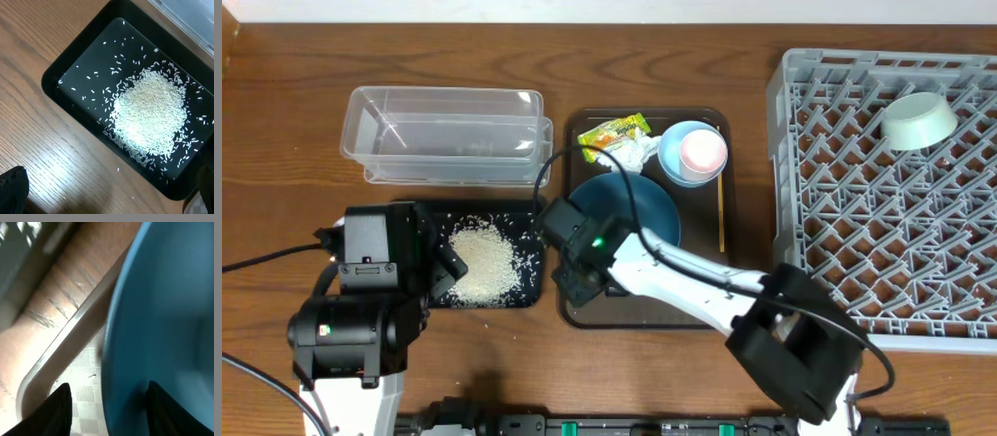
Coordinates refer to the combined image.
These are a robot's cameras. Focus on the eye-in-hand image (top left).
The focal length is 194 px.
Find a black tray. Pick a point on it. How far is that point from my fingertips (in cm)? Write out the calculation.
Where the fingertips would meet: pixel (110, 175), depth ≈ 9.5 cm
Black tray: pixel (75, 77), depth ≈ 31.1 cm
Forward = object depth - fingertip depth = 31.1 - 9.5 = 21.6 cm
Right of the fingertips ≈ -5.9 cm
Down from the fingertips ≈ -8.2 cm
Total distance = √(forward² + right² + down²) = √(21.6² + (-5.9)² + (-8.2)²) = 23.8 cm
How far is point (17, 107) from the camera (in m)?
0.31
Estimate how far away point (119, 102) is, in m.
0.31
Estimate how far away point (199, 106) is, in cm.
31.8
